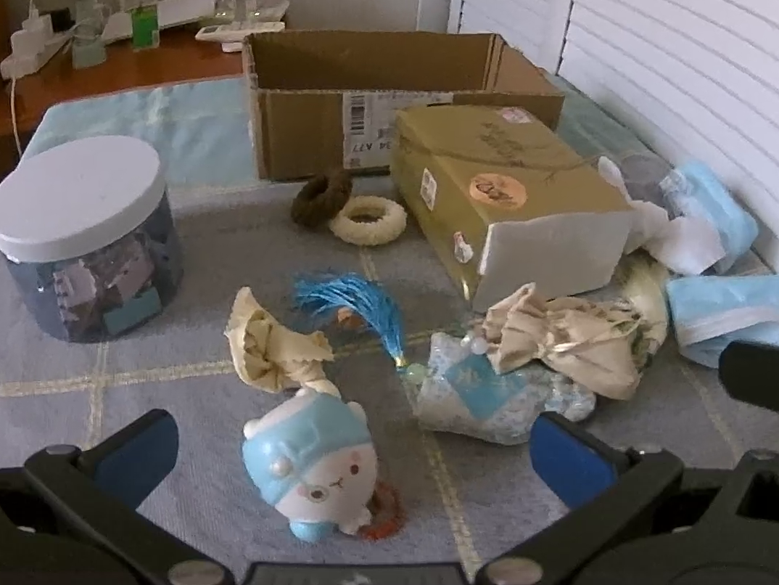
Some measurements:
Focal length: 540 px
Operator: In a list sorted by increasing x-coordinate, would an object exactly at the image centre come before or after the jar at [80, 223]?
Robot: After
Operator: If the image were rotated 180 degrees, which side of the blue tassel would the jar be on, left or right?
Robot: Right
